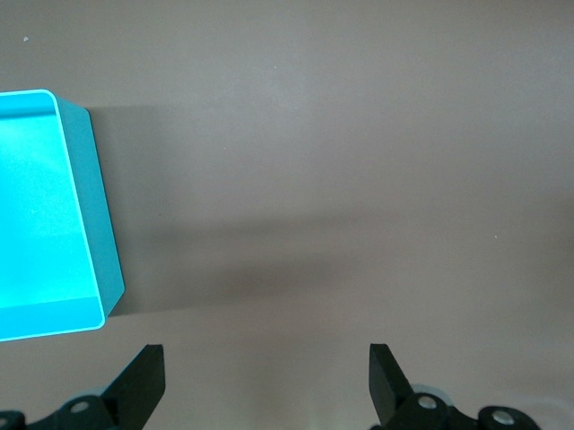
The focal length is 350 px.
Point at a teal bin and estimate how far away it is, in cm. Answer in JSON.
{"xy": [60, 272], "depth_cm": 56.6}
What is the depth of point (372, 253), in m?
0.602
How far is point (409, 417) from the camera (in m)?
0.097
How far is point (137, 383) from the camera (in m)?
0.123
